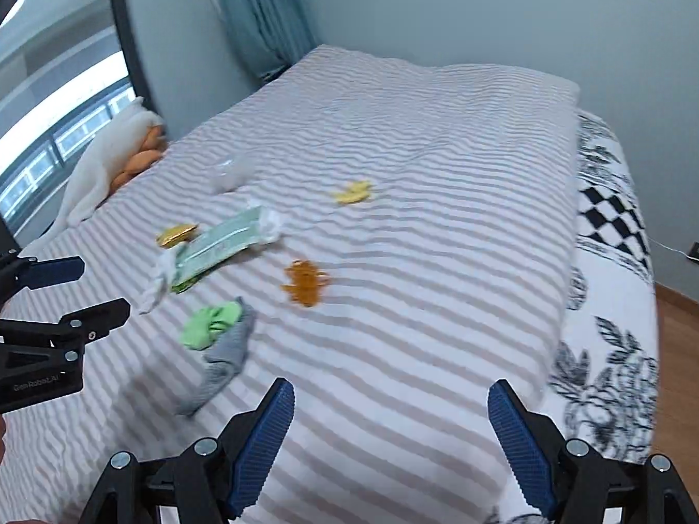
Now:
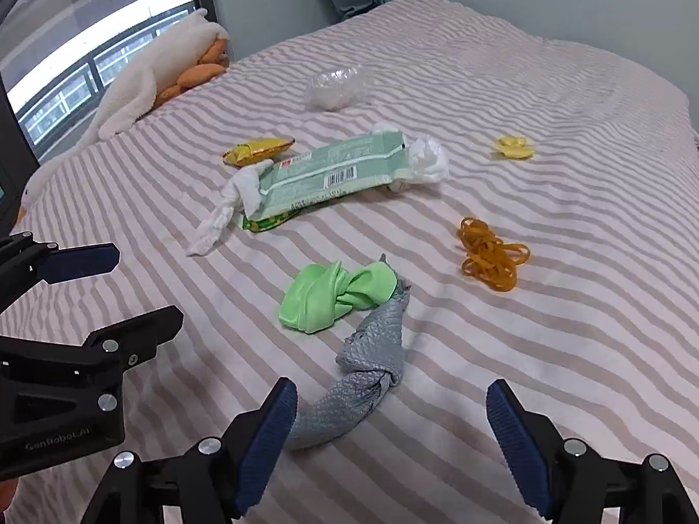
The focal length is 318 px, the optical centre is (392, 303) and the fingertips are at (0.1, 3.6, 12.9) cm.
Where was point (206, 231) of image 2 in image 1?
[147, 297]
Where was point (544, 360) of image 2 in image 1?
[319, 345]
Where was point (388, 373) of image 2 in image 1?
[230, 363]
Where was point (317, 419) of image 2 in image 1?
[196, 394]
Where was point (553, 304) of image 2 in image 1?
[334, 309]
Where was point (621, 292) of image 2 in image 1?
[387, 289]
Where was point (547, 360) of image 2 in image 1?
[320, 345]
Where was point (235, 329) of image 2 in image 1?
[165, 354]
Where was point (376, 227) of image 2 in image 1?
[242, 278]
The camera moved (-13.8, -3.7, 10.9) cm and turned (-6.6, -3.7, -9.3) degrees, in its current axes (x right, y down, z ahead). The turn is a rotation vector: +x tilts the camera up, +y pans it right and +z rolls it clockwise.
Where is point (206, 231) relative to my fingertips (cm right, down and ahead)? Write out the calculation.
Same point in image 1: (147, 297)
Lens distortion: too large to triangulate
Depth by eye ≈ 26.7 cm
Right of the camera ≈ -18.2 cm
Down from the camera ≈ -7.0 cm
Offset = (right, down, depth) − fingertips = (-18.2, -7.0, 26.7) − (0.1, 3.6, 12.9) = (-18.3, -10.6, 13.8) cm
If I closed now, would that point be between the fingertips? no
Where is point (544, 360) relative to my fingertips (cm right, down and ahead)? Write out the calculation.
Same point in image 1: (319, 345)
Lens distortion: too large to triangulate
Depth by eye ≈ 16.4 cm
Right of the camera ≈ 8.7 cm
Down from the camera ≈ 3.3 cm
Offset = (right, down, depth) − fingertips = (8.7, 3.3, 16.4) − (0.1, 3.6, 12.9) = (8.6, -0.3, 3.5) cm
If I closed now, would that point be between the fingertips? no
